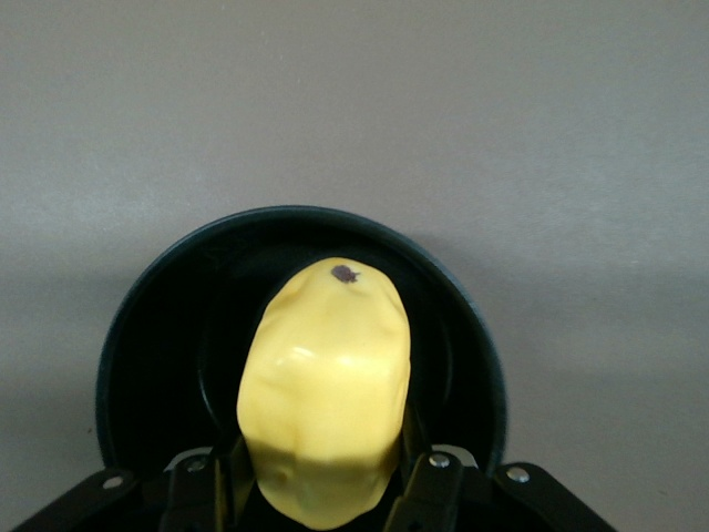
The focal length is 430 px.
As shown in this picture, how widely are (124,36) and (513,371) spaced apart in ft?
1.02

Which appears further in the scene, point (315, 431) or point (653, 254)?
point (653, 254)

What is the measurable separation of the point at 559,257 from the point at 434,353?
92 millimetres

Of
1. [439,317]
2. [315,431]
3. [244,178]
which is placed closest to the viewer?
[315,431]

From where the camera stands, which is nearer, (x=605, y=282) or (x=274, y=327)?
(x=274, y=327)

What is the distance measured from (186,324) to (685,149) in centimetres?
29.8

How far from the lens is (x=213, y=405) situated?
25.8cm

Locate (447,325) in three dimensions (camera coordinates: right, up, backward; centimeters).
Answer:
(4.9, -3.1, -23.2)

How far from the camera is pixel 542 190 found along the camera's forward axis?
247 millimetres

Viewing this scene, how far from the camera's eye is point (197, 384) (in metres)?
0.25

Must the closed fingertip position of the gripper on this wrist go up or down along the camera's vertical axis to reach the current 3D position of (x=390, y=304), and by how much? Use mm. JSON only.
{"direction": "up", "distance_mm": 49}

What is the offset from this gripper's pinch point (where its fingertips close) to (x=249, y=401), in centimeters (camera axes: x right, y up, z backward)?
(-2.0, 2.1, 4.1)

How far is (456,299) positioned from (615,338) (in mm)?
137

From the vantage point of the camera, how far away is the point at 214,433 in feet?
0.83

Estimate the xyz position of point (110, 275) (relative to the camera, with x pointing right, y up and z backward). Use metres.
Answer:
(-0.154, -0.005, -0.266)

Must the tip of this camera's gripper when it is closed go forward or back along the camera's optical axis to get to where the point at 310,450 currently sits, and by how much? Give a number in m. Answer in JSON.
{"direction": "back", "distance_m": 0.043}

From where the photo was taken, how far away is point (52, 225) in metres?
0.27

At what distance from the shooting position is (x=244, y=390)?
12.3 centimetres

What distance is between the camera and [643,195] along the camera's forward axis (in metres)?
0.24

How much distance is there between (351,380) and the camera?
114mm

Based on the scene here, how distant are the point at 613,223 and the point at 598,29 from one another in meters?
0.11

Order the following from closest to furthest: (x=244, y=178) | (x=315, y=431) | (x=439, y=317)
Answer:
(x=315, y=431), (x=439, y=317), (x=244, y=178)

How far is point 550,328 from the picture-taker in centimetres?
25.0

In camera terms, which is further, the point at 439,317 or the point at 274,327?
the point at 439,317

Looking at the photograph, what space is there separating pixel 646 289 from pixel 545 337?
0.06m

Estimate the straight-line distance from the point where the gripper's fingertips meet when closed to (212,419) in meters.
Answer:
0.12

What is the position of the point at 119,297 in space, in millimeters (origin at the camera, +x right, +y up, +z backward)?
(-149, -19, -267)
